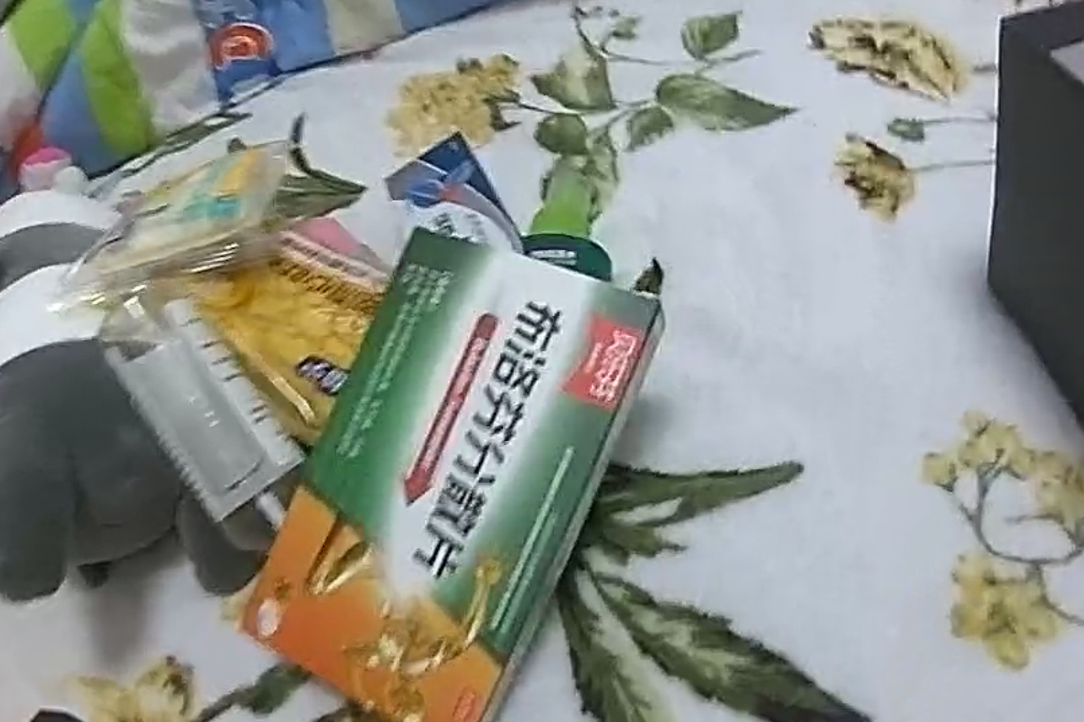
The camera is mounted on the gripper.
The distance from the camera to the grey plush located at (71, 468) is 27.2cm.
From one end to the other, the medicine box located at (461, 482) is roughly 14.5cm.
Measured from the camera, the medicine box located at (461, 482) is 23.9cm away.
